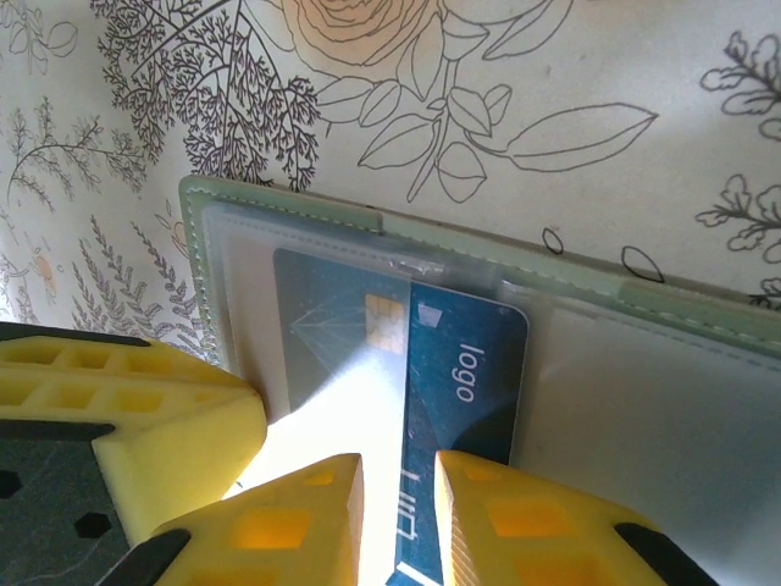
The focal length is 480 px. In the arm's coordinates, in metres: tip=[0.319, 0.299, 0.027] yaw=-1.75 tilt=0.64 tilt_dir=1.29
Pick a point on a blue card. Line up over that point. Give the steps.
Blue card: pixel (470, 366)
Spot straight below the gripper: (429, 444)
Error right in the image ≈ 0.008 m
Error up in the image ≈ 0.022 m
Image right, in the arm's axes = (cos(yaw), sin(yaw)) = (cos(-1.75), sin(-1.75)) = (-0.178, -0.984)
Image up, in the arm's axes = (-sin(yaw), cos(yaw)) = (0.984, -0.178)
Move = error right × image right + error up × image up = 0.008 × (-0.178, -0.984) + 0.022 × (0.984, -0.178) = (0.020, -0.012) m
Target = tip + move = (0.319, 0.299) + (0.020, -0.012) = (0.339, 0.287) m
Distance to move = √(0.020² + (-0.012)²) = 0.023 m
Already lined up (within 0.02 m)? 0.023 ≥ 0.02, so no
